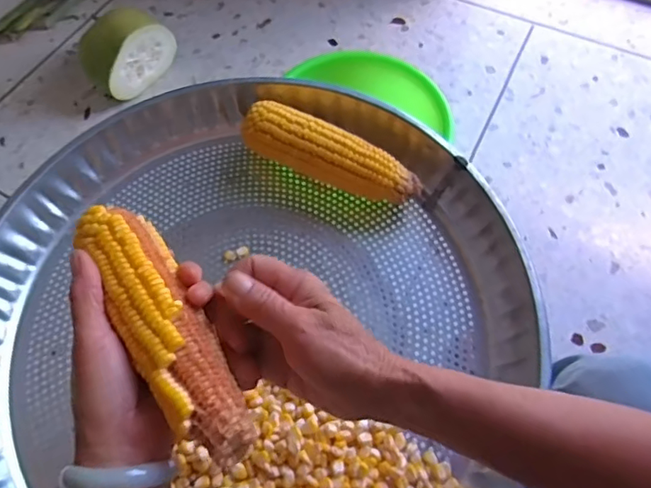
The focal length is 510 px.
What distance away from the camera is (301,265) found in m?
0.521

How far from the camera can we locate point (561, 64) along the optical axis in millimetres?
1096

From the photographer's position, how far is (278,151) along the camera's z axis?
531 mm

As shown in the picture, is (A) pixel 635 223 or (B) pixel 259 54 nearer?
(A) pixel 635 223

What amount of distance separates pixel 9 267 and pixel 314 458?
1.092 feet

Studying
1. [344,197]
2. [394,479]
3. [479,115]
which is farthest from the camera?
[479,115]

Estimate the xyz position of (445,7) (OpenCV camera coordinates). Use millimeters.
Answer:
(288, -573, 1193)

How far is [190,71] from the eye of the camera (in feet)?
3.596

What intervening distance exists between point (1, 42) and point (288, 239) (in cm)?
101.1

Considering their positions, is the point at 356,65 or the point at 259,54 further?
the point at 259,54

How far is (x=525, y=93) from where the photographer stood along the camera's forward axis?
1062 millimetres

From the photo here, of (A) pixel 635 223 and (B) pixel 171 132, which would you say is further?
(A) pixel 635 223

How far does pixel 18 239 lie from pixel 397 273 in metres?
0.374

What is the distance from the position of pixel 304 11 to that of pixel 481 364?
0.971 meters

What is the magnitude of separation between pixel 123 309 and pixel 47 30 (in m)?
1.109

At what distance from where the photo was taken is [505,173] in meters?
0.976

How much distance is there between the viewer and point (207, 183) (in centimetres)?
57.1

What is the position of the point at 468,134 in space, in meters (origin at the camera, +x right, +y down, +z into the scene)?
(0.285, -0.221, 1.018)

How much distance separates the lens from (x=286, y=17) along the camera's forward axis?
1.161 metres

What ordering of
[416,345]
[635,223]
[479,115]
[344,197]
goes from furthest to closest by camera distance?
[479,115] → [635,223] → [344,197] → [416,345]

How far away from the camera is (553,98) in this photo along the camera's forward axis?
1.058 metres

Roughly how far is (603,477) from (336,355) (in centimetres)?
15.5

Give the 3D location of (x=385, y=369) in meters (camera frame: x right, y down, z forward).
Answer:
(0.035, 0.072, 0.314)
